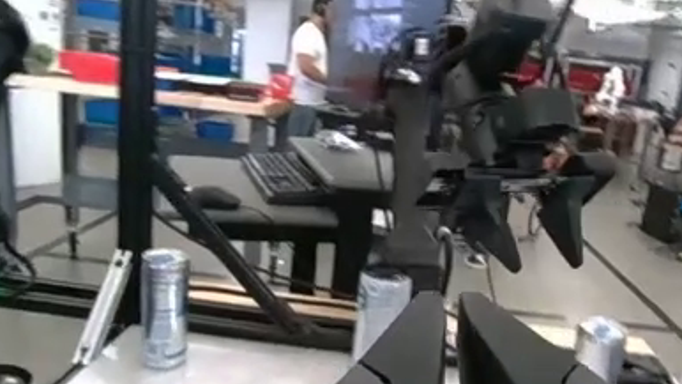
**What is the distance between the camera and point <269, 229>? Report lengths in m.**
Depth: 1.175 m.

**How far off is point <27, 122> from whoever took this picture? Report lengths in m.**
Roughly 3.240 m from the viewpoint.

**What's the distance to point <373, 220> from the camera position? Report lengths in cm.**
It's roughly 119.7 cm from the lens.

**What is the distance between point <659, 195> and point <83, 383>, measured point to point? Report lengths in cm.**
That's roughly 500.2 cm.

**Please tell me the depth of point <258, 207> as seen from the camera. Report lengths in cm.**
I'd estimate 122.1 cm.

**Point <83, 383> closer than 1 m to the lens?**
yes

